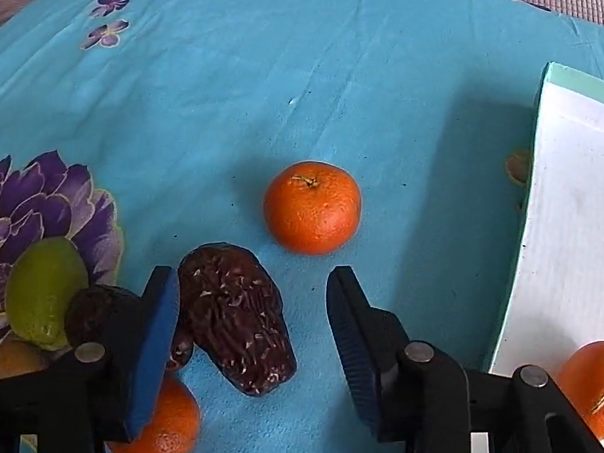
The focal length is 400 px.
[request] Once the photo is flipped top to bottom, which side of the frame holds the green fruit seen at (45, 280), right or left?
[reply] Left
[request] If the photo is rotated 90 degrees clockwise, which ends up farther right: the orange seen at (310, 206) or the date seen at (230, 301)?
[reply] The orange
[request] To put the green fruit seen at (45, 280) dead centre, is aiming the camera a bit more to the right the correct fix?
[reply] No
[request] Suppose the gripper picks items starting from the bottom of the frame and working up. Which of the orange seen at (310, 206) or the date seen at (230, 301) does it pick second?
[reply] The orange
